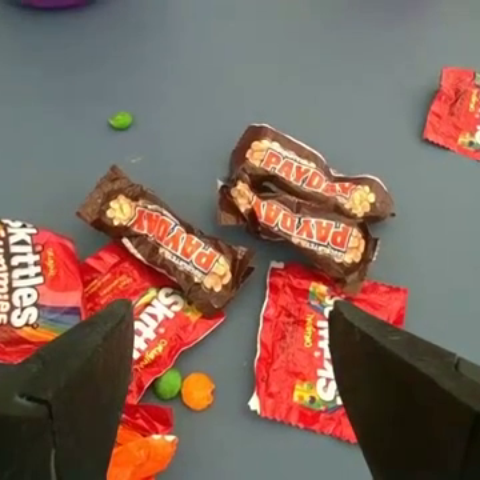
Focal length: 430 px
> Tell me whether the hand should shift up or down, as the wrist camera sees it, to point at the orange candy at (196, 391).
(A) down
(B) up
(A)
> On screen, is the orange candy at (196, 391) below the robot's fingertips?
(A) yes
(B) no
(A)
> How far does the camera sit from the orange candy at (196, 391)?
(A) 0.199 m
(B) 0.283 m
(A)
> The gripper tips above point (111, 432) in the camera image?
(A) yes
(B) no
(A)
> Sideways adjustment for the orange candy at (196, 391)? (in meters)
0.010 m to the left
